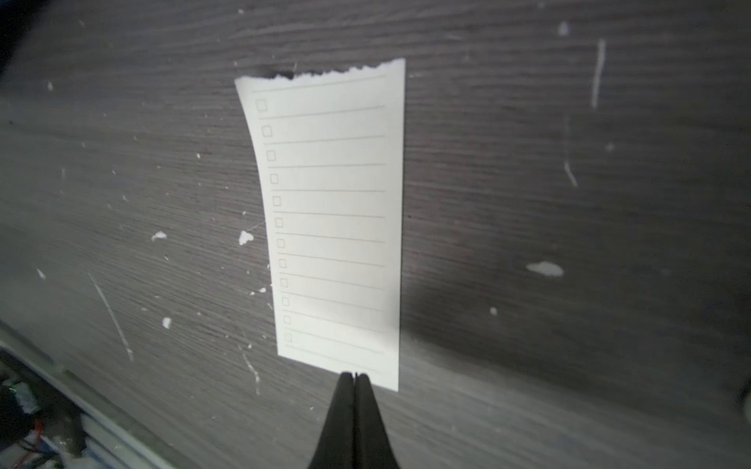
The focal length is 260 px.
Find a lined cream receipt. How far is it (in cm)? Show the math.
Pixel: (324, 122)
Edges: (314, 365), (320, 75)
Span in the image = sqrt((320 - 314)^2 + (365 - 75)^2) = 290 px
True span ≈ 12.9 cm
Distance from the camera = focal length * true span / span in the image = 260 * 12.9 / 290 = 11.6 cm
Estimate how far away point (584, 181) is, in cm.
8.1
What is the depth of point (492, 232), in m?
0.094
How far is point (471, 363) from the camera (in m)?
0.107
